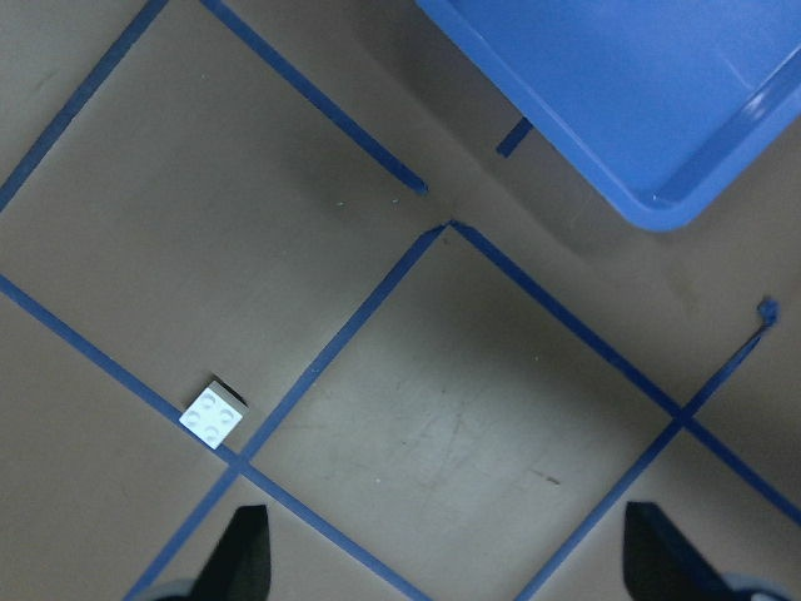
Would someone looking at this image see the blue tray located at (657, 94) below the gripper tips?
no
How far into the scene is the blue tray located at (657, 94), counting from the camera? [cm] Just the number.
40.9
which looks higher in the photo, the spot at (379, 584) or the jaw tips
the jaw tips
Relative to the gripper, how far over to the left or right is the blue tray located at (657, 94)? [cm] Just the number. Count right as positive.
16.7
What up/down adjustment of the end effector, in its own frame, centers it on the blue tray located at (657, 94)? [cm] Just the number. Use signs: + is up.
17.8
